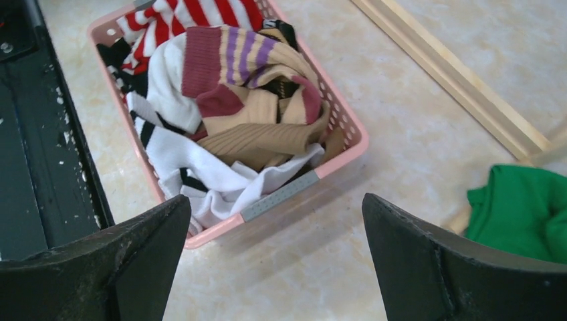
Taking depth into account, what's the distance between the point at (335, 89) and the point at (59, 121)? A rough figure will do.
It comes to 37 cm.
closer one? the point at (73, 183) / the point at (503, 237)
It looks like the point at (503, 237) is nearer.
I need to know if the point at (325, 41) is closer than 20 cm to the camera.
No.
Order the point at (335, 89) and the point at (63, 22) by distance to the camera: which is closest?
The point at (335, 89) is closer to the camera.
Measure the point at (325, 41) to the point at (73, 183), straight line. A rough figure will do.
Just about 39 cm.
